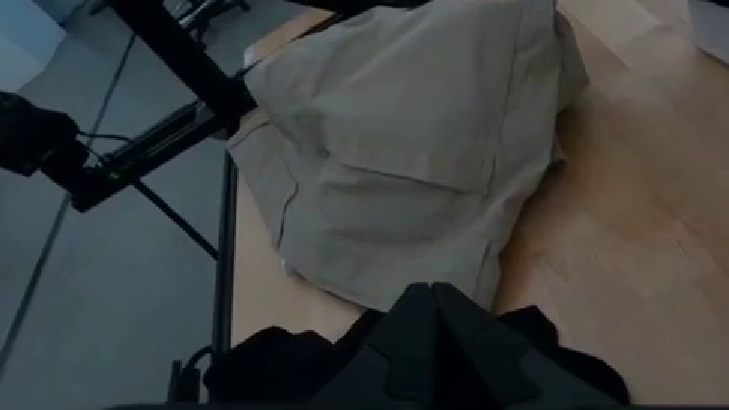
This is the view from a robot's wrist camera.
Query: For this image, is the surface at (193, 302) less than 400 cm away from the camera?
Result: Yep.
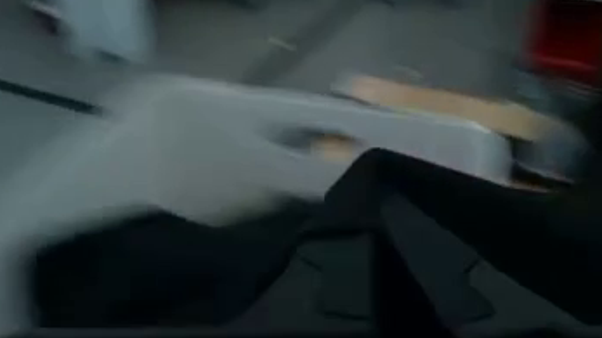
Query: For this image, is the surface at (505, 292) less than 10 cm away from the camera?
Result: Yep.
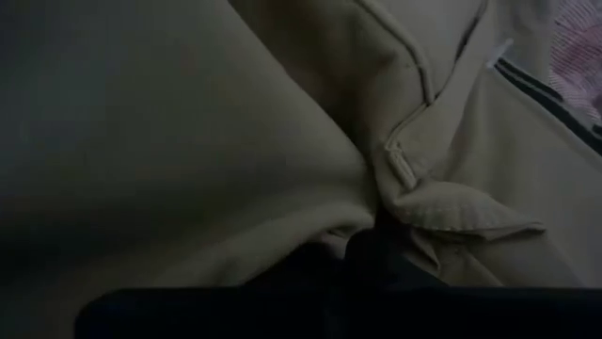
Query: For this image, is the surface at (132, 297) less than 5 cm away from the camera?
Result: Yep.
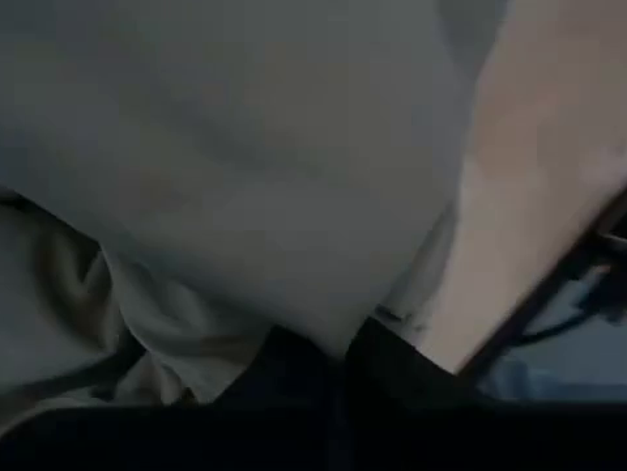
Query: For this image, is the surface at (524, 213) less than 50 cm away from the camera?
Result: Yep.
